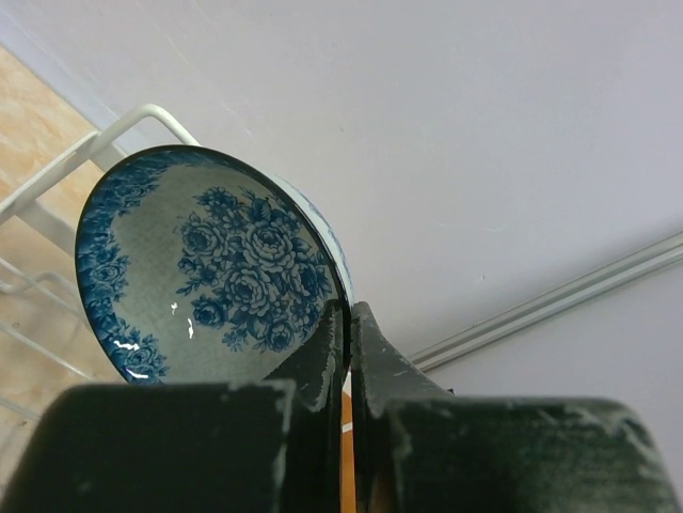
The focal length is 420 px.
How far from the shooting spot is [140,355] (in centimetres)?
18.0

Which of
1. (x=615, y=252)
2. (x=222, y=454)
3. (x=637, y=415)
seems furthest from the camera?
(x=615, y=252)

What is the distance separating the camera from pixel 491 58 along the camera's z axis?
39.9 cm

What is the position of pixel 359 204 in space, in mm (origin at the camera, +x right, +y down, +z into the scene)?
(14, -61, 488)

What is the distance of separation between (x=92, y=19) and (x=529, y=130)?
428mm

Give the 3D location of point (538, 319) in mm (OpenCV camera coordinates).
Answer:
(300, 97, 651)

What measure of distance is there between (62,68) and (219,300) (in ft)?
0.966

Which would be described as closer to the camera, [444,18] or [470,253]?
[444,18]

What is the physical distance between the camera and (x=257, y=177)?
137 mm

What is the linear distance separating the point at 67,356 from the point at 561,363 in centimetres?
60.7

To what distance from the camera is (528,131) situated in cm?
45.9

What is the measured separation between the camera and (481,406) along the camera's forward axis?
0.108 feet

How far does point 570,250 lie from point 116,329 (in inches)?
23.51

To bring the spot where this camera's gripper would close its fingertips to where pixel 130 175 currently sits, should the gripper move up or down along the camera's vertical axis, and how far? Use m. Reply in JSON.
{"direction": "up", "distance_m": 0.050}

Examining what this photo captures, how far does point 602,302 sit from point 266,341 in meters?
0.612

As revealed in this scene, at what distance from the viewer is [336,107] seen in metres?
0.407

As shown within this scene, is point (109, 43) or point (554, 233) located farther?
point (554, 233)

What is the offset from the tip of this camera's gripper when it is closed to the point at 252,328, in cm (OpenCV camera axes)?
(-4.3, 1.2, 3.5)

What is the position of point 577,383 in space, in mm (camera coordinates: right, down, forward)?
(322, 176, 577)

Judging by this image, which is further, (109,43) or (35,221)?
(109,43)

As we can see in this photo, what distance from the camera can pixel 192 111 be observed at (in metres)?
0.386

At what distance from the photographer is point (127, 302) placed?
18.1 centimetres

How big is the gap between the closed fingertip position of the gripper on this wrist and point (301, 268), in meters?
0.034

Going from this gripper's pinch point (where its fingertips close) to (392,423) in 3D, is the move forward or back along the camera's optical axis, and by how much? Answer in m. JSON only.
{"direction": "back", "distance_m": 0.116}

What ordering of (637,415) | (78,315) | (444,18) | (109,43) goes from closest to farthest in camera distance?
(78,315) < (109,43) < (444,18) < (637,415)

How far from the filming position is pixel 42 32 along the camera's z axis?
1.070 feet

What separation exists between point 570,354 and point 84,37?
68.2 centimetres
